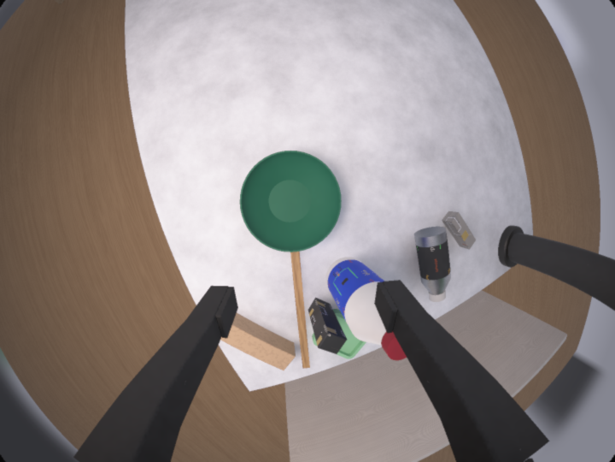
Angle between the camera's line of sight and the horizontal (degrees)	80
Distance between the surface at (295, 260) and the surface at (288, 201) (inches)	3.2
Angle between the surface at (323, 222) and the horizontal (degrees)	47
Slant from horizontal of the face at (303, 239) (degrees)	50
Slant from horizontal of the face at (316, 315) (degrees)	90
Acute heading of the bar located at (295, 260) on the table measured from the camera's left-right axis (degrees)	86
